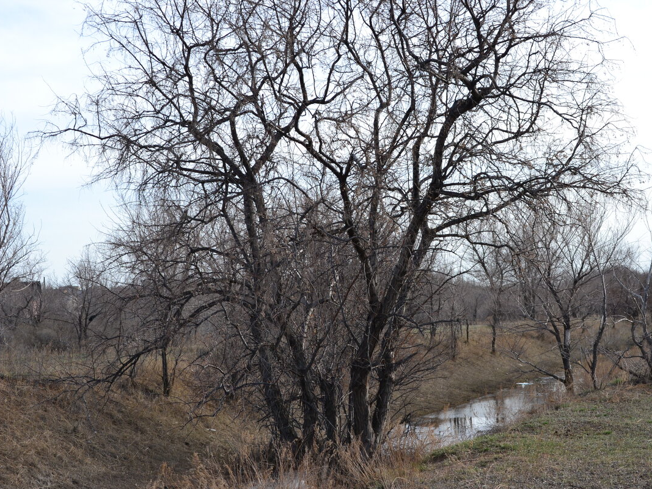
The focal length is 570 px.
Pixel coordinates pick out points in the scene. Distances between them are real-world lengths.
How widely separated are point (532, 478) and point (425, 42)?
605 cm

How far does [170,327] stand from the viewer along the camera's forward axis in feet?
27.6

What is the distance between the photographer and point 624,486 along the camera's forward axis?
620cm

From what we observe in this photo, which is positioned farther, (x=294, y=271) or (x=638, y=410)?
(x=638, y=410)

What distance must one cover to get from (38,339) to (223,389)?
21.4 m

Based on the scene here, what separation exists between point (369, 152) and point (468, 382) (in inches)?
803

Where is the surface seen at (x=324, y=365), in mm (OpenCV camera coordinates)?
(-19, 1953, 9238)

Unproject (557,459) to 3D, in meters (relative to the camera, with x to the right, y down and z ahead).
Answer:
(3.21, 2.99, 7.87)

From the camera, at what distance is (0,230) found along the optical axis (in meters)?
12.4

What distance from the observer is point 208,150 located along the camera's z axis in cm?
849

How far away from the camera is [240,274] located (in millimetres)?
8356

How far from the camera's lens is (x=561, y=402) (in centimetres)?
1446

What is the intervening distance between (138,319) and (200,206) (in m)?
2.03

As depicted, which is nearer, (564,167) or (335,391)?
(564,167)

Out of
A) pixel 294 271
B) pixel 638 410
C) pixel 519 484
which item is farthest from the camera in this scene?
pixel 638 410

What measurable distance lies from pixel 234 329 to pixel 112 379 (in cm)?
205

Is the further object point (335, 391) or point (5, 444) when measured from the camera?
point (5, 444)

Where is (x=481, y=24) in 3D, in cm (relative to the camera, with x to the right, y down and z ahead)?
(221, -314, 811)

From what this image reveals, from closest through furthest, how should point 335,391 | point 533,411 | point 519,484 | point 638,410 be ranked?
point 519,484 < point 335,391 < point 638,410 < point 533,411

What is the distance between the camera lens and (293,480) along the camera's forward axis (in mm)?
7388

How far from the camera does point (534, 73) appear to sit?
7845mm

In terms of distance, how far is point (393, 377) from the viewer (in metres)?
9.52

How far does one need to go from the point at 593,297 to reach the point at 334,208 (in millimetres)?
14536
